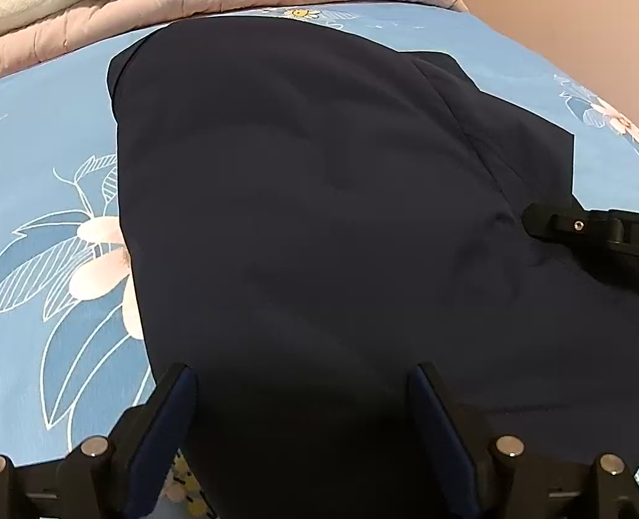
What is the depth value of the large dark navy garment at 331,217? I'd say 14.2 cm.
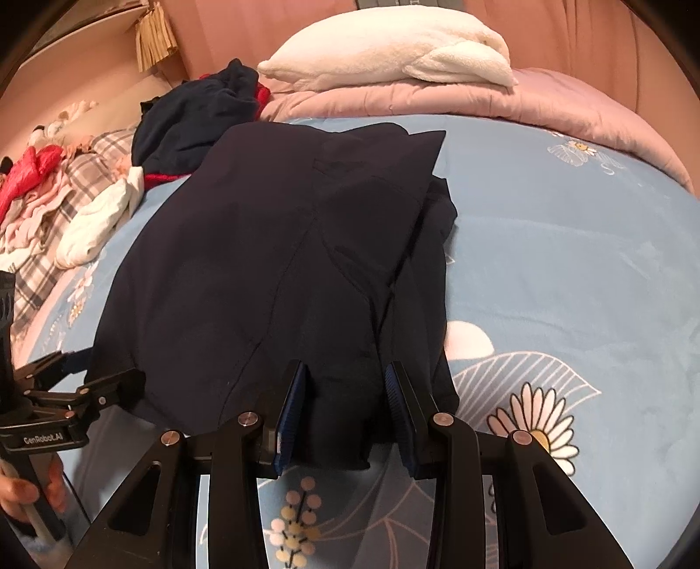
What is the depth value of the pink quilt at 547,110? I'd say 24.9 cm.
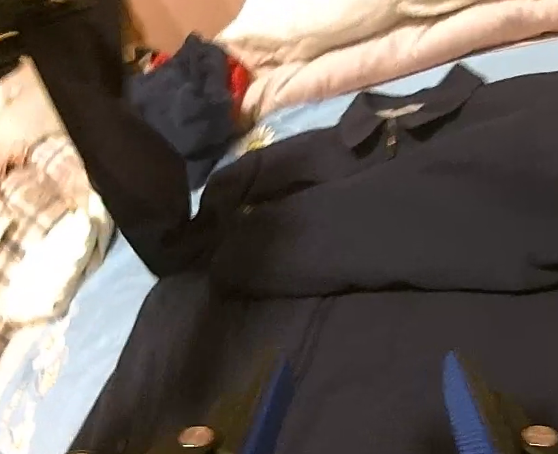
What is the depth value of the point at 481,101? I'd say 34.0 cm.
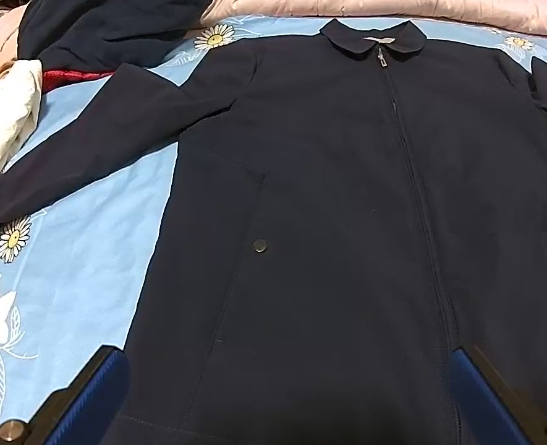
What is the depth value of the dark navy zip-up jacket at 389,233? I'd say 30.5 cm.
